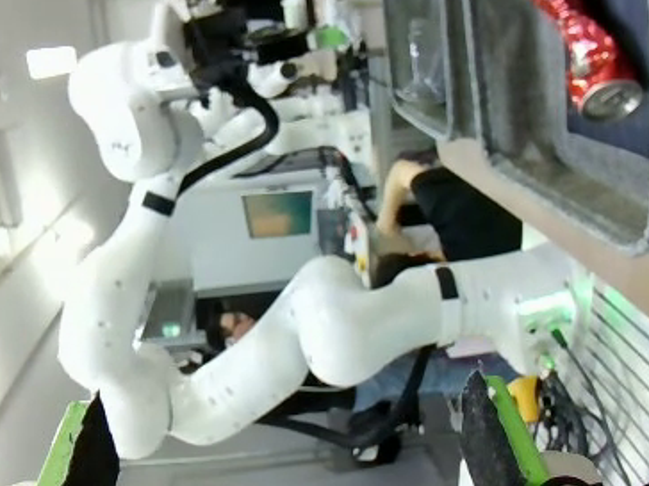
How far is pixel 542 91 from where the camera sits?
1.867 feet

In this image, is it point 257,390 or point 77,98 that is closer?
point 77,98

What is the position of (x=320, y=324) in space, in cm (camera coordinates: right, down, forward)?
(-0.5, 10.6, 84.1)

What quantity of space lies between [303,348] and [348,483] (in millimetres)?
3430

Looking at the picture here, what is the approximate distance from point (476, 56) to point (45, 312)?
11.547ft

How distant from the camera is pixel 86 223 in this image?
4481 millimetres

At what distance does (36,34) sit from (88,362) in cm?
371.2

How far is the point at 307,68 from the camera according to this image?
237.4 cm

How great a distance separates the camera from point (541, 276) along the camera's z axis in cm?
89.8

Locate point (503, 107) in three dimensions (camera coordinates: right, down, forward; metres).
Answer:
(0.166, -0.123, 0.578)

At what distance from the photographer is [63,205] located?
4061 mm

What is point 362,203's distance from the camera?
2.37 m

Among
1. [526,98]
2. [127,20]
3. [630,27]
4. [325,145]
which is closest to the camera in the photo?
[630,27]

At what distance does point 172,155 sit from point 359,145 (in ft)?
5.05

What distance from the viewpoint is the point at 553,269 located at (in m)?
0.90

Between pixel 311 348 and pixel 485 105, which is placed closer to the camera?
pixel 485 105

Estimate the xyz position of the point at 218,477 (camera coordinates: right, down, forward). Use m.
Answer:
(-0.670, 1.538, 4.022)

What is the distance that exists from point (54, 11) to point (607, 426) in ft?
14.67

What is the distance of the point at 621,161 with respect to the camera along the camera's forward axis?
0.47 metres

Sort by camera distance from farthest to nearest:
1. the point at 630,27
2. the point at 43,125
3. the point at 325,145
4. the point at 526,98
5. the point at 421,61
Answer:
the point at 43,125
the point at 325,145
the point at 421,61
the point at 526,98
the point at 630,27

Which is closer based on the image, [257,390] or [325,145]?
[257,390]

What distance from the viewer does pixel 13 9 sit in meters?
3.47

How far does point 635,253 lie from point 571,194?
0.457ft
